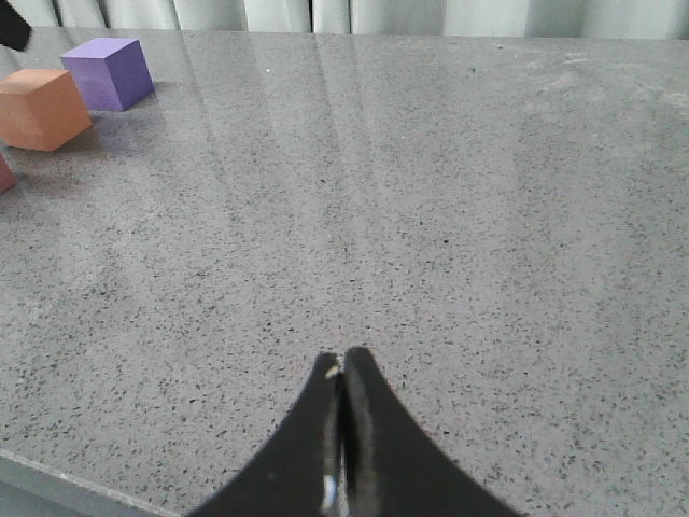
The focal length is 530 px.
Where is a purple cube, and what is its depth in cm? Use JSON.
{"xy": [109, 69], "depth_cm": 56.1}
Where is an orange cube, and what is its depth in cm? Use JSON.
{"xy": [44, 113], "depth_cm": 51.1}
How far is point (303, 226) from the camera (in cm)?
39.3
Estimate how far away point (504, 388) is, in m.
0.27
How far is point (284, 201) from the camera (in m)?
0.42
